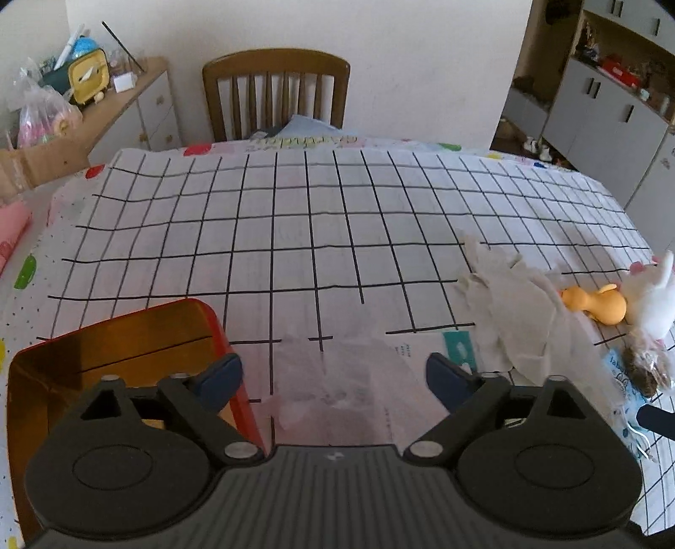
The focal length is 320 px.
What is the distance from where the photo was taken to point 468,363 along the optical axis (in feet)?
0.693

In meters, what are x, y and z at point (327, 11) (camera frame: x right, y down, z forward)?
(-0.023, -0.834, 0.709)

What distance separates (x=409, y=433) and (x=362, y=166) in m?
0.322

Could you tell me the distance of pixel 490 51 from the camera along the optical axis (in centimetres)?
84.5

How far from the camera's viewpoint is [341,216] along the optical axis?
1.076ft

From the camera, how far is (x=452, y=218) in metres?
0.340

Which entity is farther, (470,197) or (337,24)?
(337,24)

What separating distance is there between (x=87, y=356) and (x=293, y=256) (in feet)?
0.663

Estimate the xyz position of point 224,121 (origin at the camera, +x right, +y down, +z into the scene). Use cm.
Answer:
(-37.7, -54.4, 93.2)

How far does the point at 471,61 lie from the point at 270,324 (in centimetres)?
119.9

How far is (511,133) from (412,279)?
277.4cm

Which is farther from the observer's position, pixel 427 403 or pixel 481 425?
pixel 427 403

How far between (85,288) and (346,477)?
0.327 m

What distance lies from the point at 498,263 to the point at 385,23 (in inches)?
37.11

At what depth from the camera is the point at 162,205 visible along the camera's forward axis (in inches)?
12.75

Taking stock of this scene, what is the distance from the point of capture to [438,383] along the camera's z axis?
124 millimetres

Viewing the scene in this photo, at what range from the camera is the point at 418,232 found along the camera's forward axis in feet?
1.053

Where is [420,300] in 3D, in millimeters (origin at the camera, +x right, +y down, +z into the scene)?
(74, 16, 269)

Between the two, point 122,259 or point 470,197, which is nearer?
point 122,259

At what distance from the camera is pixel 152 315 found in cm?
17.9

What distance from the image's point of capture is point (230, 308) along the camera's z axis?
25.3 cm

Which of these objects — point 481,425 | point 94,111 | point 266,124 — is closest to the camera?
point 481,425

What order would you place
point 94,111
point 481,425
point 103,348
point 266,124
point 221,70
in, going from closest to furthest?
point 481,425 → point 103,348 → point 94,111 → point 221,70 → point 266,124
